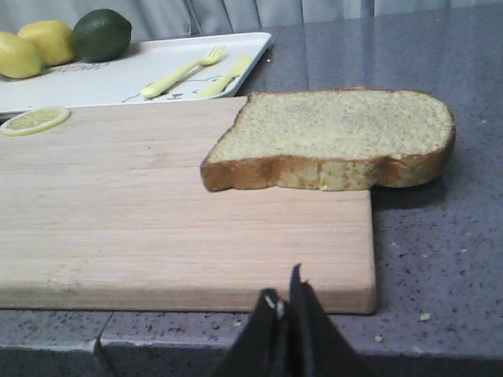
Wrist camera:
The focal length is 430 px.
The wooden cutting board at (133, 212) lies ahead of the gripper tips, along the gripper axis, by 5.2 inches.
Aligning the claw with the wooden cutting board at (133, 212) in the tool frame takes 3.4 inches to the left and 0.9 inches down.
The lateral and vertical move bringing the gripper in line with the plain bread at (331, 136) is 1.1 inches to the right and 0.6 inches up.
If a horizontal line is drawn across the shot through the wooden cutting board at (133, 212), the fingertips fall below it.
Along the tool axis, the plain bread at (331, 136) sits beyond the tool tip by 6.3 inches.
